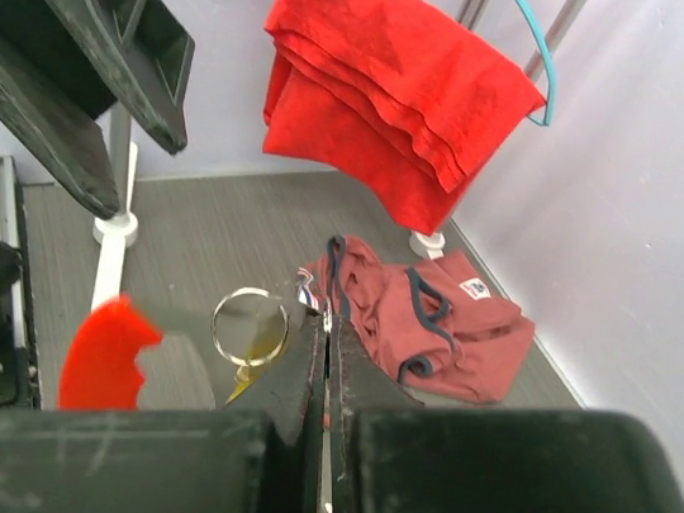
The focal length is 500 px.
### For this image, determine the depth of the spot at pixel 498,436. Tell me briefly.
That's 0.033 m.

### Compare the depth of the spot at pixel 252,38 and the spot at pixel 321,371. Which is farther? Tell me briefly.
The spot at pixel 252,38 lies farther out.

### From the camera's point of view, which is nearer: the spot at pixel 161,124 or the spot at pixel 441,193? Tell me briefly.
The spot at pixel 161,124 is in front.

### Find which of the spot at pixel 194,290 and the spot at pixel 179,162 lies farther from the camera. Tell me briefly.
The spot at pixel 179,162.

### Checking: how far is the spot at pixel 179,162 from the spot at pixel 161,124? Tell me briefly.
They're about 0.749 m apart.

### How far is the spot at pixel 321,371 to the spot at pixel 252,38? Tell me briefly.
~0.755 m

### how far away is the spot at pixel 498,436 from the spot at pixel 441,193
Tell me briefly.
Best guess: 0.639 m.

